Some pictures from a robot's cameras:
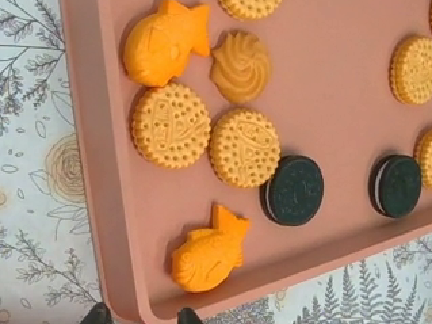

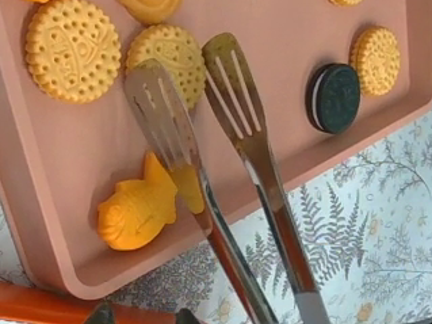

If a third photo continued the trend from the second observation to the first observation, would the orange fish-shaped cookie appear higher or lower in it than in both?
Higher.
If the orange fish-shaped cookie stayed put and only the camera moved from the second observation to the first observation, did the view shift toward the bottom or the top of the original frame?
The bottom.
